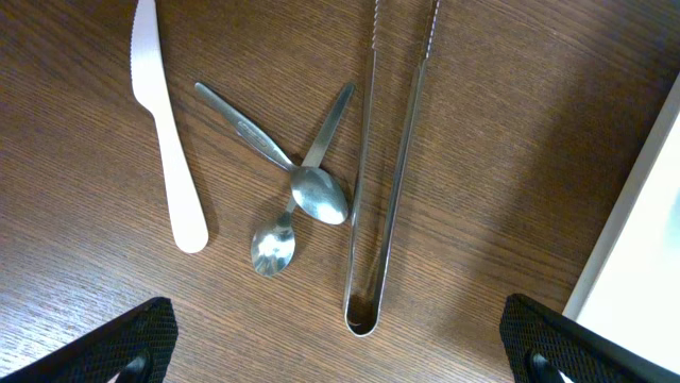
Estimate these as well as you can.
The gripper-frame move from the fingertips to the slim metal utensil handle at (362, 328) is 2 centimeters to the right, 11 centimeters down and 10 centimeters forward.
Taken left-right from the claw, the long metal handle at (249, 131) is located 6 centimeters to the left.
The gap between the jaw tips and the steel spoon at (317, 190) is about 13 centimeters.
The long metal handle at (249, 131) lies ahead of the gripper tips, along the gripper axis, by 15 centimeters.
To center the white plastic knife on the tool axis, the gripper moves 13 centimeters to the left and 3 centimeters up.
